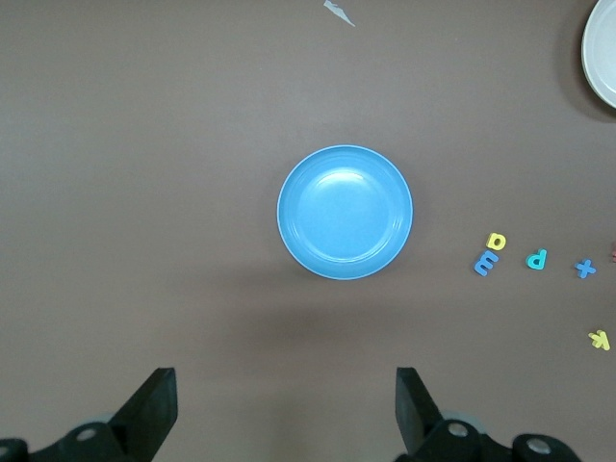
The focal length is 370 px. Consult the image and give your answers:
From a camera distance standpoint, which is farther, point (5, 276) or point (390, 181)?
point (5, 276)

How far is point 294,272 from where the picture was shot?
0.584m

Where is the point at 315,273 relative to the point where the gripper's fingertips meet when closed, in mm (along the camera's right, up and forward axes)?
(17, 2, 419)

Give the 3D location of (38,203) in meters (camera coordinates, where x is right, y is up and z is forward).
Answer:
(-0.425, 0.049, 0.576)

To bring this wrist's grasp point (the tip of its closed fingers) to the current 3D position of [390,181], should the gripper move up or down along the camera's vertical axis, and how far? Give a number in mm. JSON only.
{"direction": "up", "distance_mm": 141}

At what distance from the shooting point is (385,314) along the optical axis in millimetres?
590

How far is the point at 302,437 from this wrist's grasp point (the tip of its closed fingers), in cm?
53.6

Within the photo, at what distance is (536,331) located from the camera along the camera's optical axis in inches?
23.21

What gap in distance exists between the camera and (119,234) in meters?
0.580

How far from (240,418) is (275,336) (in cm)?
15.8

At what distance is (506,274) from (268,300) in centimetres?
37.6

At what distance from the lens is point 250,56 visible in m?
0.540

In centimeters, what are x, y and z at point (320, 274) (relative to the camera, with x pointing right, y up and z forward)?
(1.5, -5.9, 55.9)

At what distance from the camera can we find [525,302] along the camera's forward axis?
0.584 metres

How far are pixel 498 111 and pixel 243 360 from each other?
0.549 meters

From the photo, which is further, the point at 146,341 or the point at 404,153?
the point at 146,341

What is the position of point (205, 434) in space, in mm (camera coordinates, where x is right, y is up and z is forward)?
(-178, -337, 626)

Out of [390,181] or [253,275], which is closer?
[390,181]

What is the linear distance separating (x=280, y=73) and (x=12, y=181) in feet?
1.463

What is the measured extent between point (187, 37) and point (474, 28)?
414 mm

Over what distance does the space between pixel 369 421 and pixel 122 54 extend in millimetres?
688

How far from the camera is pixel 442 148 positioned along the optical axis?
553mm

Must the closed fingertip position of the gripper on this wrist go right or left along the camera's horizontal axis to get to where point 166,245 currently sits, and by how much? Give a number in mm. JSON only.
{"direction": "left", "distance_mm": 215}

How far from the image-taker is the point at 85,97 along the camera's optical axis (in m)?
0.552

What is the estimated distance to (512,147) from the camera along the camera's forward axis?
55.1 cm
